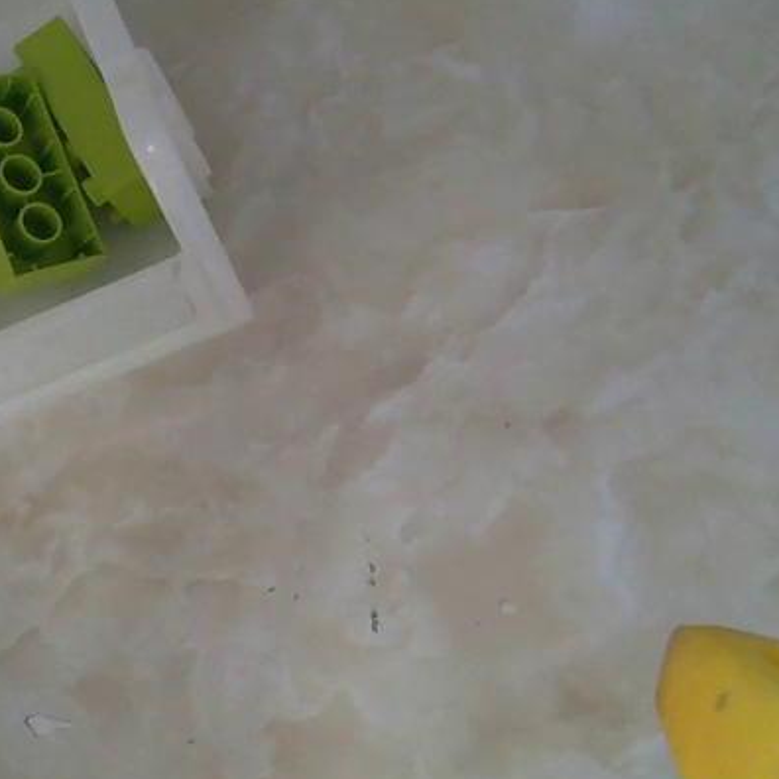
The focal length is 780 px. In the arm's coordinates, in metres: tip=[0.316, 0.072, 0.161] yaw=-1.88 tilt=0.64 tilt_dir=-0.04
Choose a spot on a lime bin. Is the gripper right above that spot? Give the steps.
Lime bin: at (40, 357)
Spot straight below the gripper: (373, 566)
Offset right in the picture ≈ -0.093 m
Offset up in the picture ≈ 0.063 m
Picture right, in the arm's axes = (cos(yaw), sin(yaw)) = (cos(-1.88), sin(-1.88)) = (-0.304, -0.953)
Picture up, in the arm's axes = (-sin(yaw), cos(yaw)) = (0.953, -0.304)
Move = offset right × picture right + offset up × picture up = -0.093 × (-0.304, -0.953) + 0.063 × (0.953, -0.304) = (0.088, 0.069) m
Goal = tip + move = (0.316, 0.072) + (0.088, 0.069) = (0.404, 0.141) m
Distance to move = √(0.088² + 0.069²) = 0.112 m
Lined up (within 0.02 m)? 0.112 ≥ 0.02, so no
